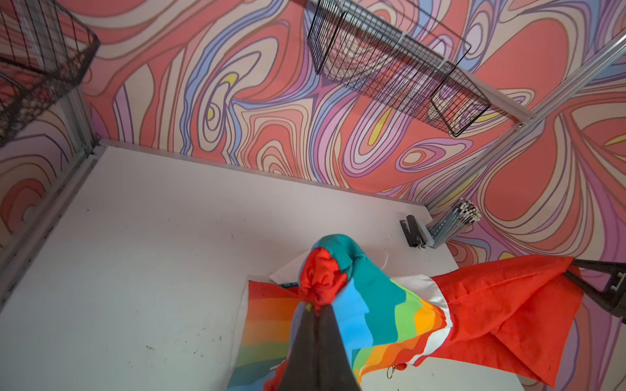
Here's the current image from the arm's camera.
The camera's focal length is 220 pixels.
The range from the camera to pixel column 409, row 128 is twenty-eight inches.
The range from the camera to pixel column 388, row 378 is eighteen inches.
The range from the camera to pixel column 499, row 359 is thirteen inches.
The range from the camera to pixel column 120, row 45 is seventeen inches.
